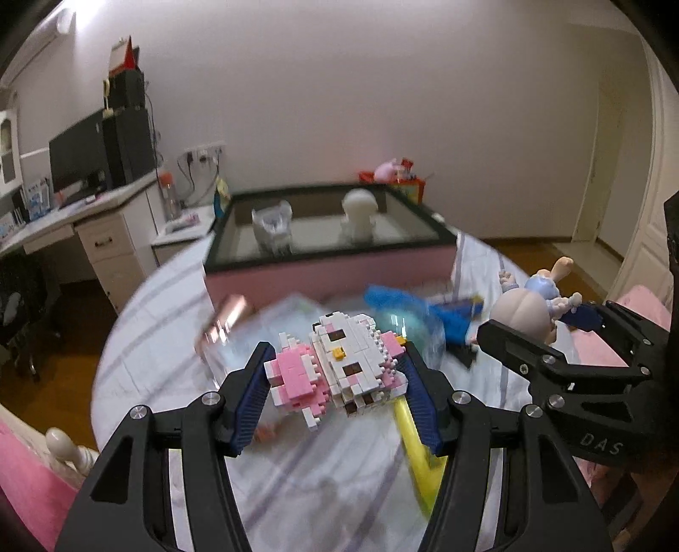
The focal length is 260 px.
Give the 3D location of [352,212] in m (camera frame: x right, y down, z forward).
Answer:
(0.026, -0.095, 0.358)

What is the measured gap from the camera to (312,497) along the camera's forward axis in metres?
0.118

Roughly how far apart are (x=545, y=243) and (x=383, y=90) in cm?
224.9

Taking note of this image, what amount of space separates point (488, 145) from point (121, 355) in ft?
6.805

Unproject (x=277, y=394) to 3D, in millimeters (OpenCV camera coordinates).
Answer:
(-21, 43, 89)

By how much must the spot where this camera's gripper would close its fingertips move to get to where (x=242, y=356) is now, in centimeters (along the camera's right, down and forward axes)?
(-5.6, 1.2, 1.9)

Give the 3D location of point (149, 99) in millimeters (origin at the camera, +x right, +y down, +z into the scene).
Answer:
(-992, -968, 887)

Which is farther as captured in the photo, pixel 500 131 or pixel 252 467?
pixel 500 131

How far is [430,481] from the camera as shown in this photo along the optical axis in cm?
11.3

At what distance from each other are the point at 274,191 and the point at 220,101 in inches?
42.76

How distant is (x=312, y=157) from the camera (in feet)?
4.323

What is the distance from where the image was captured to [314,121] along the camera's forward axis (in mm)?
1204

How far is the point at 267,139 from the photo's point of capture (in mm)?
1214

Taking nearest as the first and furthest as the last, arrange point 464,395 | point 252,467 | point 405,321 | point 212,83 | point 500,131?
point 464,395 → point 252,467 → point 405,321 → point 212,83 → point 500,131

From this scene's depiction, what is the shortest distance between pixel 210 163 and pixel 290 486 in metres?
1.455

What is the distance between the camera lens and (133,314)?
9.58 inches

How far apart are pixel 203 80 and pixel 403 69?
1.089 m

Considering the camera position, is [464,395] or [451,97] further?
[451,97]

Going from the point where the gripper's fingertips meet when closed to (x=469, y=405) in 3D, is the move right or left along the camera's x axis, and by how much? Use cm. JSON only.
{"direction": "right", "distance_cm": 4.3}

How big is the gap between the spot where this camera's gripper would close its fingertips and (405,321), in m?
0.087

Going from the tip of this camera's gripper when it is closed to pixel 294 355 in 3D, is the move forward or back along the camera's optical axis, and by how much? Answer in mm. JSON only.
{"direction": "back", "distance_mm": 33}

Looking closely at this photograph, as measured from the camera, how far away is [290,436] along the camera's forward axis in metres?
0.154

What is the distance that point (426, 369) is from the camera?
89 millimetres

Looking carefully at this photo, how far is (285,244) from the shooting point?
13.41 inches

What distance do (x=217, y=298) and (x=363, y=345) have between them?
0.201 meters

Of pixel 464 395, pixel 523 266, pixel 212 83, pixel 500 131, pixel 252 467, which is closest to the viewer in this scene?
pixel 464 395

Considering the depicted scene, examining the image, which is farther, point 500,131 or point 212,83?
point 500,131
